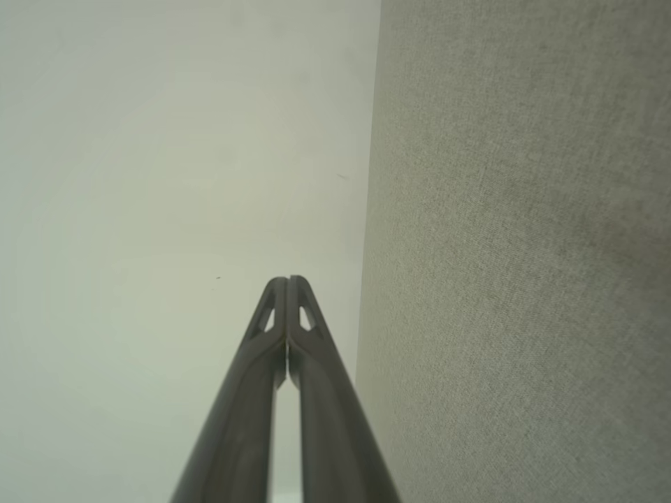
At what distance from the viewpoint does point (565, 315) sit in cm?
15.8

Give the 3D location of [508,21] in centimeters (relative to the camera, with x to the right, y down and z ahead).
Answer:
(8.6, -11.4, 18.4)

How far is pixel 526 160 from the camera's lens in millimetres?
177

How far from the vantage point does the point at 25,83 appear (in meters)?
0.339

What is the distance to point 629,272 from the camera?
0.431 feet

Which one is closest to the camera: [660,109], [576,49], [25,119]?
[660,109]

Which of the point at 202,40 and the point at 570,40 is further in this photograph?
the point at 202,40

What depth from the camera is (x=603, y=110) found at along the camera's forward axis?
0.458 feet

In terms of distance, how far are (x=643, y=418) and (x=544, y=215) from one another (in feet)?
0.293

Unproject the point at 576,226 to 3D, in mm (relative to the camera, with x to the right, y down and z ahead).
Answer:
(100, -10, 153)

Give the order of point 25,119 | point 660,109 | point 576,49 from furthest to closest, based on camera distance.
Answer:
point 25,119
point 576,49
point 660,109

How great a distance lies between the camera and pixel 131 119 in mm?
369

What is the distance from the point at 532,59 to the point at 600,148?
0.060 m

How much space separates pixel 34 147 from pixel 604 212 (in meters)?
0.495

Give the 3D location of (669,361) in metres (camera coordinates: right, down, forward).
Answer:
(0.112, 0.037, 0.118)

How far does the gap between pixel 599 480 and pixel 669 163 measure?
0.126m

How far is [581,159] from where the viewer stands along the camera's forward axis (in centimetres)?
14.9

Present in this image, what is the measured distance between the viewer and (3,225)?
0.366 meters

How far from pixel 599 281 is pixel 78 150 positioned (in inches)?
18.17

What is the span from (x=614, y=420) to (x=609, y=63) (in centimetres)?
13.6

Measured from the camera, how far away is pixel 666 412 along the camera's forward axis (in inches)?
4.65

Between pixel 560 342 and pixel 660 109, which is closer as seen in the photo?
pixel 660 109

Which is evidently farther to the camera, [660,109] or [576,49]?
[576,49]
